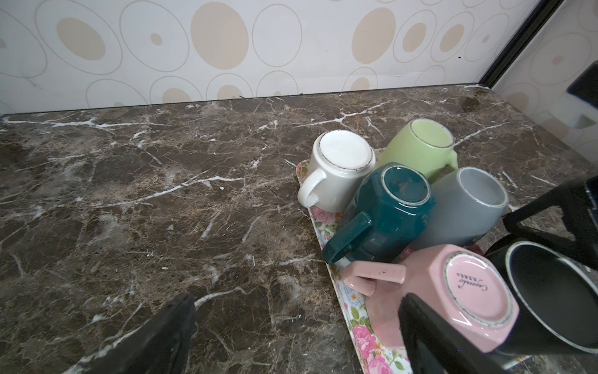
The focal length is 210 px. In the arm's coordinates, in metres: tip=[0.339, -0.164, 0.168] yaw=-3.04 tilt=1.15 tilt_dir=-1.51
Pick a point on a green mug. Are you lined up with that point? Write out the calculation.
Green mug: at (420, 147)
Where the gripper would land if it went straight down: (281, 343)
Offset right in the image: about 0.165 m
Offset up in the image: about 0.178 m
Image right, in the arm's axes = (cos(yaw), sin(yaw)) = (cos(-3.04), sin(-3.04)) = (-0.995, -0.101)
Image up, in the arm's axes = (-sin(yaw), cos(yaw)) = (0.101, -0.995)
Move = offset right * image right + offset up * image up = 0.165 * (-0.995, -0.101) + 0.178 * (0.101, -0.995) = (-0.146, -0.194) m
Target = tip + move = (0.339, -0.164) + (-0.146, -0.194) = (0.193, -0.358) m
Distance to move = sqrt((-0.146)^2 + (-0.194)^2) = 0.243 m
Lined up (within 0.02 m)? 0.243 >= 0.02, so no
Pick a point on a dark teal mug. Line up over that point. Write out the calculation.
Dark teal mug: at (385, 218)
Where the gripper would land if it went straight down: (281, 343)
Offset right in the image: about 0.092 m
Offset up in the image: about 0.081 m
Image right, in the arm's axes = (cos(yaw), sin(yaw)) = (cos(-3.04), sin(-3.04)) = (-0.995, -0.101)
Image up, in the arm's axes = (-sin(yaw), cos(yaw)) = (0.101, -0.995)
Move = offset right * image right + offset up * image up = 0.092 * (-0.995, -0.101) + 0.081 * (0.101, -0.995) = (-0.083, -0.090) m
Target = tip + move = (0.339, -0.164) + (-0.083, -0.090) = (0.256, -0.254) m
Distance to move = sqrt((-0.083)^2 + (-0.090)^2) = 0.122 m
Already lined up (within 0.02 m)? 0.122 >= 0.02, so no
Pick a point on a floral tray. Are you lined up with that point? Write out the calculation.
Floral tray: at (381, 360)
Where the gripper would land if it went straight down: (281, 343)
Offset right in the image: about 0.103 m
Offset up in the image: about -0.015 m
Image right, in the arm's axes = (cos(yaw), sin(yaw)) = (cos(-3.04), sin(-3.04)) = (-0.995, -0.101)
Image up, in the arm's axes = (-sin(yaw), cos(yaw)) = (0.101, -0.995)
Move = offset right * image right + offset up * image up = 0.103 * (-0.995, -0.101) + (-0.015) * (0.101, -0.995) = (-0.104, 0.005) m
Target = tip + move = (0.339, -0.164) + (-0.104, 0.005) = (0.235, -0.159) m
Distance to move = sqrt((-0.104)^2 + 0.005^2) = 0.104 m
Lined up (within 0.02 m)? 0.104 >= 0.02, so no
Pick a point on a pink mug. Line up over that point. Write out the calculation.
Pink mug: at (451, 277)
Where the gripper would land if it went straight down: (281, 343)
Offset right in the image: about 0.122 m
Offset up in the image: about 0.028 m
Image right, in the arm's axes = (cos(yaw), sin(yaw)) = (cos(-3.04), sin(-3.04)) = (-0.995, -0.101)
Image up, in the arm's axes = (-sin(yaw), cos(yaw)) = (0.101, -0.995)
Move = offset right * image right + offset up * image up = 0.122 * (-0.995, -0.101) + 0.028 * (0.101, -0.995) = (-0.119, -0.040) m
Target = tip + move = (0.339, -0.164) + (-0.119, -0.040) = (0.220, -0.204) m
Distance to move = sqrt((-0.119)^2 + (-0.040)^2) = 0.126 m
Already lined up (within 0.02 m)? 0.126 >= 0.02, so no
